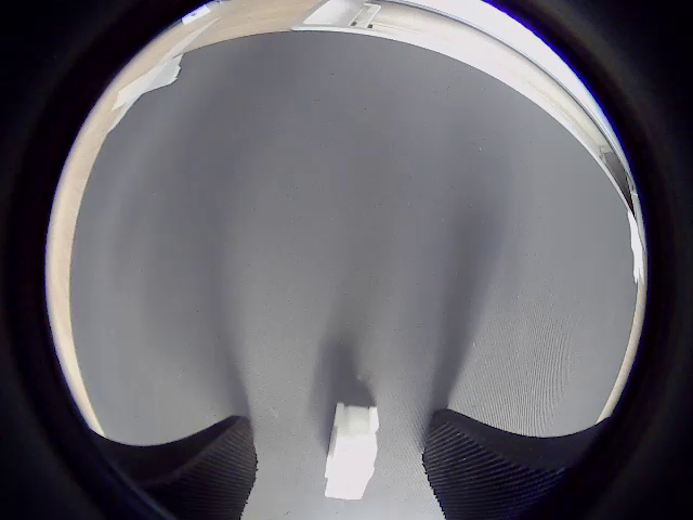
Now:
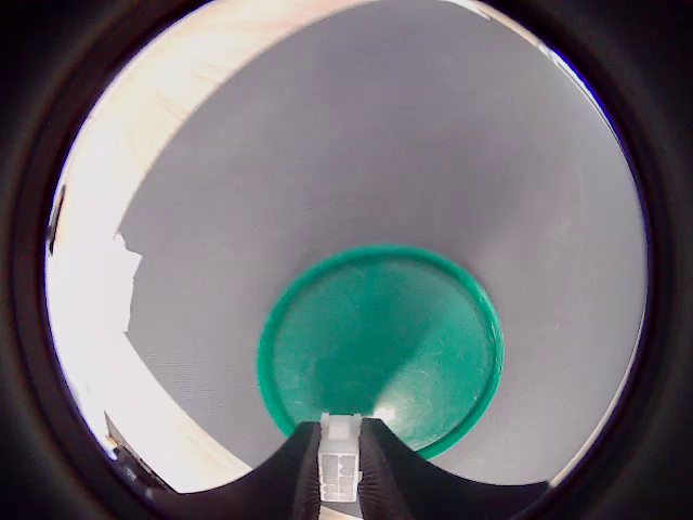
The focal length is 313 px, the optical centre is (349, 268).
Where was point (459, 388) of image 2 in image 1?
out of view
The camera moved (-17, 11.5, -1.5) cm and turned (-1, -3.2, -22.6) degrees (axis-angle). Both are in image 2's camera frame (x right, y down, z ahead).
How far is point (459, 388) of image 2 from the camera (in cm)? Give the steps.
Match in image 1: out of view, so can't triangulate
Depth by eye ≈ 9.8 cm
